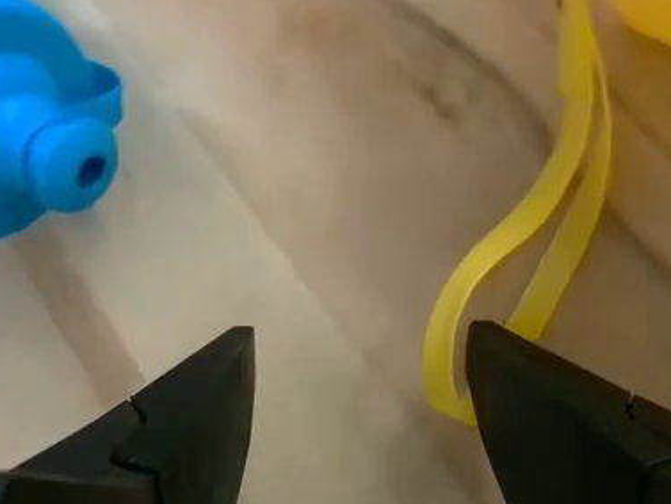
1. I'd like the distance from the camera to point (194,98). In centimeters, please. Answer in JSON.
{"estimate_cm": 13.8}
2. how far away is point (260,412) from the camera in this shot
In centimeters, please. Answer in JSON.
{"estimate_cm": 12.5}
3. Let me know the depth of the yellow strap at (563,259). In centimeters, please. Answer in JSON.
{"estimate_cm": 11.1}
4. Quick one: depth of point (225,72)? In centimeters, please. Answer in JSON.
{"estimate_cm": 13.6}
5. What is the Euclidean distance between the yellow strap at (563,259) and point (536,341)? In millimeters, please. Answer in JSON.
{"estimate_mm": 16}
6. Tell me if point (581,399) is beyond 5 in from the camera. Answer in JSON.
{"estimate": false}
